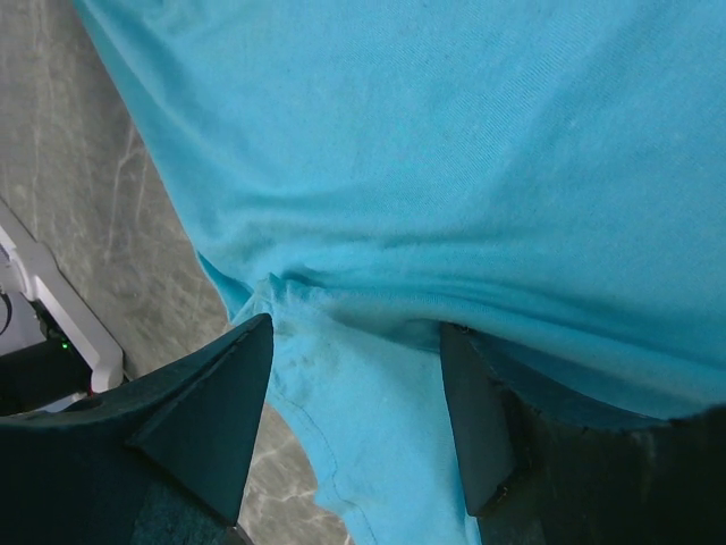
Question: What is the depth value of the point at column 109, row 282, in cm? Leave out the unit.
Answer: 36.2

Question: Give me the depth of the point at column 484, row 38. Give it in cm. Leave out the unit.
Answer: 11.4

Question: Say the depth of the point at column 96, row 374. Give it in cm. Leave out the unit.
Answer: 37.4

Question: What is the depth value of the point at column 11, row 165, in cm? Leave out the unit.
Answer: 45.5

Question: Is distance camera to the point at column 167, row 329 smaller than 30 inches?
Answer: Yes

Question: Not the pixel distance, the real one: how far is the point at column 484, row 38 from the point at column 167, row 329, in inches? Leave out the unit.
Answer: 11.1

